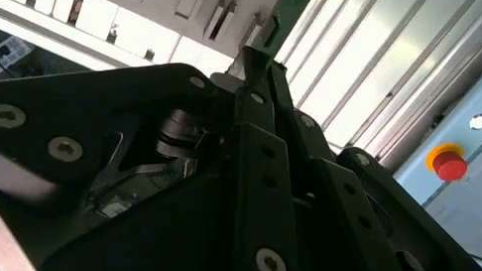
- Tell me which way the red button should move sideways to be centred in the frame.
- Left
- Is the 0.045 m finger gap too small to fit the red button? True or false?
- False
